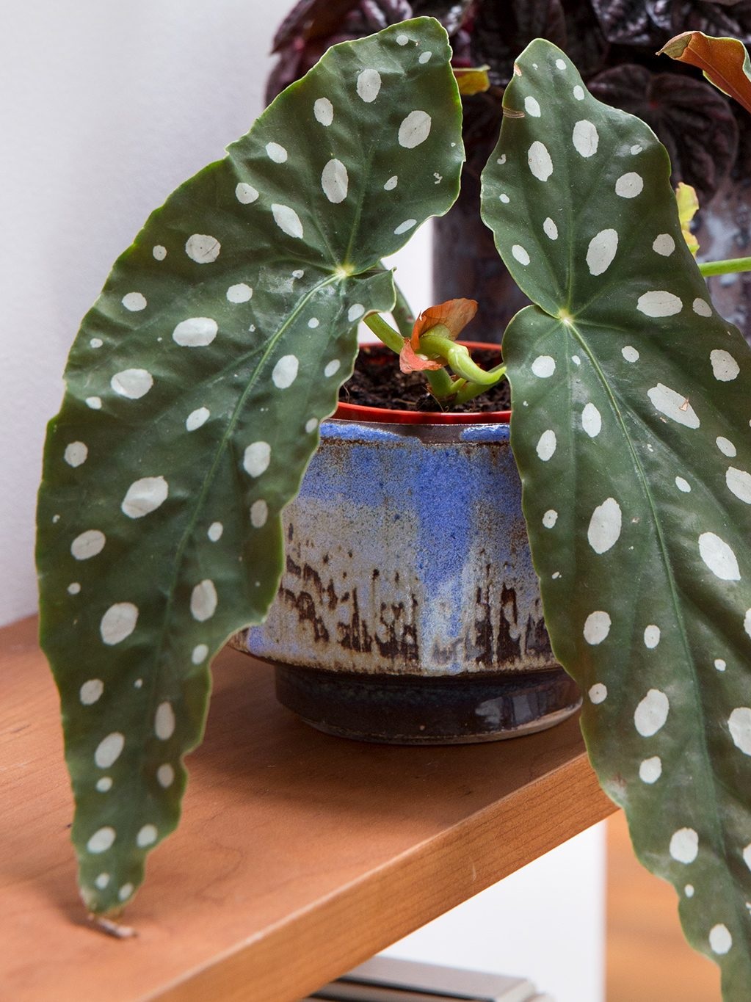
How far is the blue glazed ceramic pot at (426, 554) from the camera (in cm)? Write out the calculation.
Edges: (233, 644), (550, 644)
Actual size ≈ 10.4 cm
Apparent size = 550 − 233 = 317 px
Focal length ≈ 3330 px
Depth = focal length × actual size ÷ apparent size = 3330 × 10.4 ÷ 317 = 109.2 cm
